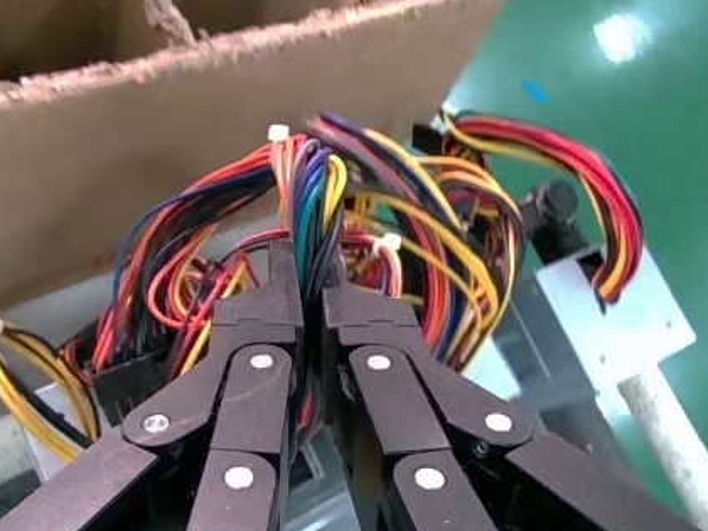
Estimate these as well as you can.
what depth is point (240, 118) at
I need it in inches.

13.7

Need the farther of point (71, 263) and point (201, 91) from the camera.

point (71, 263)

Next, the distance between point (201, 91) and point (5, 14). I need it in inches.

4.6

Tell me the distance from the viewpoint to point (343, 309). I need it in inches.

5.4

